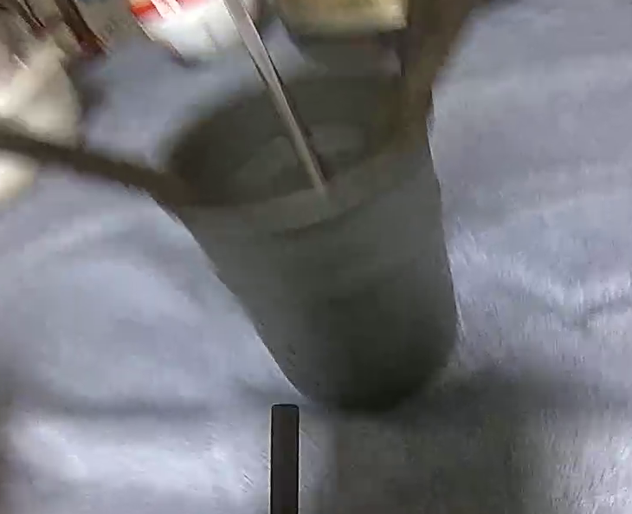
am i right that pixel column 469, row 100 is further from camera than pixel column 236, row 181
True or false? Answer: True.
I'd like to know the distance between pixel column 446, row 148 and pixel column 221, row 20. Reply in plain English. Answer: Pixel column 446, row 148 and pixel column 221, row 20 are 252 mm apart.
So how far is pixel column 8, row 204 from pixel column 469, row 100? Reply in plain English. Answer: The vector from pixel column 8, row 204 to pixel column 469, row 100 has a length of 387 mm.
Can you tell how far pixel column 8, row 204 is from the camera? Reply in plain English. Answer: The estimated depth of pixel column 8, row 204 from the camera is 427 mm.
